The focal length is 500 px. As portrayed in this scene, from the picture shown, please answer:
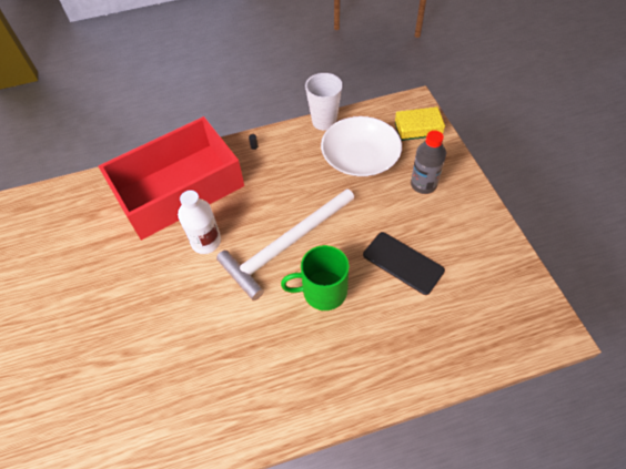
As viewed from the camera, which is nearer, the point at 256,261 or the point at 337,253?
the point at 337,253

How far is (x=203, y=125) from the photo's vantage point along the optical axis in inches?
41.15

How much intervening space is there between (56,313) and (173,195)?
0.294 metres

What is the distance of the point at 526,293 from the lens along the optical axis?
88.3 cm

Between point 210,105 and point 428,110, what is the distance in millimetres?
1269

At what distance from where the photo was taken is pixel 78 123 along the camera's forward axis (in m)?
2.092

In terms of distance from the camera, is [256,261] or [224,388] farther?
[256,261]

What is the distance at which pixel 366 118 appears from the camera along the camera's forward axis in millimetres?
1083

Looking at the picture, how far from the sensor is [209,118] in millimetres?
2083

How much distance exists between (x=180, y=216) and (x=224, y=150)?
0.620 ft

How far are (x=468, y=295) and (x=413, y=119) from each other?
0.409 m

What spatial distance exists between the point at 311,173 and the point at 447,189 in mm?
279

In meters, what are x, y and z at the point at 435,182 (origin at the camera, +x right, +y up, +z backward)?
(0.240, 0.102, -0.984)

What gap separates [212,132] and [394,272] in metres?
0.457

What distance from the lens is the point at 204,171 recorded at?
3.468 feet

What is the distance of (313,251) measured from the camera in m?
0.846

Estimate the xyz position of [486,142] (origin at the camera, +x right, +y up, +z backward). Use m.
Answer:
(0.675, 0.358, -1.956)

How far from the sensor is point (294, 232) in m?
0.938

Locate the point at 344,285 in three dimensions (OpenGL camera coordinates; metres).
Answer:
(0.052, -0.085, -0.832)

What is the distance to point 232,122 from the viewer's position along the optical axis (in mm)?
2064
